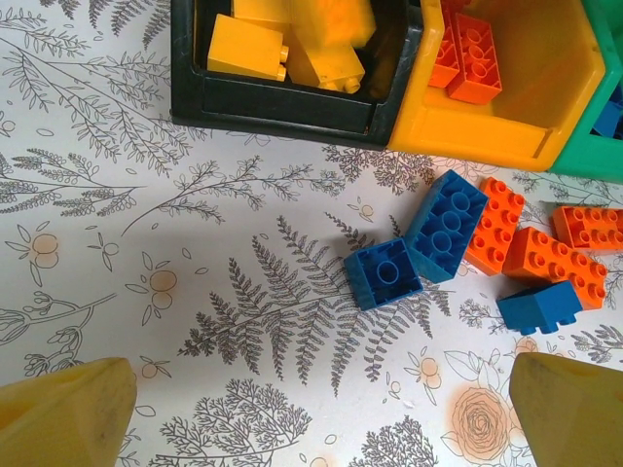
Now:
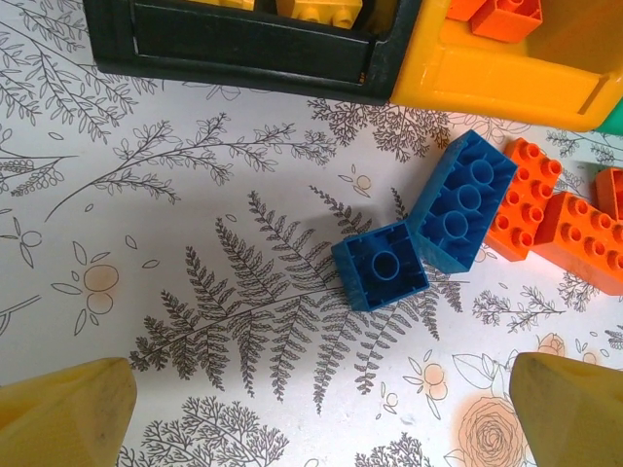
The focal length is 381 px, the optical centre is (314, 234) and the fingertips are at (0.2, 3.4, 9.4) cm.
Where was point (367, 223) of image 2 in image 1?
[371, 242]
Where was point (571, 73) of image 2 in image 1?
[525, 127]
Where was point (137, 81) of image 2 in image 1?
[192, 131]
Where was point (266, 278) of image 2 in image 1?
[292, 284]
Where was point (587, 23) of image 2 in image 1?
[534, 92]
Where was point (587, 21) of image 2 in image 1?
[534, 90]
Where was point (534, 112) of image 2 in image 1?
[500, 156]
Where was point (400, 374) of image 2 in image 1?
[401, 365]
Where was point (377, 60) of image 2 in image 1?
[377, 117]
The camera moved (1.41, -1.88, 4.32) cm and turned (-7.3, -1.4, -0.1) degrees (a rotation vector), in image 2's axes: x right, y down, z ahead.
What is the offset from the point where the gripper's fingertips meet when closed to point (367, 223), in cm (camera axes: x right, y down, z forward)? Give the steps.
Match in image 1: (371, 242)
Lens distortion: small
With the camera's turn undone = (371, 242) rotated by (7.3, 1.4, 0.1) degrees = (381, 193)
Shift in y = 193 - 223 = -30 px
Pixels from centre = 193 - 234 = -41 px
Depth = (focal length * move down - pixels from centre * move ahead) / shift = (381 * (-1.88) - (-41) * 4.32) / (-30) = (-716.28 - (-177.12)) / (-30) = -539.16 / (-30) = 18.0 cm
Right of the camera = (x - centre x) * depth / focal length = (367 - 314) * 18.0 / 381 = 2.5 cm
Down from the camera = (y - centre y) * depth / focal length = (223 - 234) * 18.0 / 381 = -0.5 cm
From the fingertips = (right, down, depth) - fingertips = (2.5, -0.5, 18.0) - (0.2, 3.4, 9.4) = (2.3, -3.9, 8.6) cm
Between the fingers? no
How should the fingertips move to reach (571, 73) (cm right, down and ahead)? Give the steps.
Match in image 1: (525, 127)
Lens distortion: small, but there's too little parallax to triangulate reliably
Depth ≈ 18.0 cm
Right of the camera ≈ 12.3 cm
Down from the camera ≈ -7.7 cm
From the fingertips = (right, down, depth) - fingertips = (12.3, -7.7, 18.0) - (0.2, 3.4, 9.4) = (12.1, -11.1, 8.6) cm
Between the fingers? no
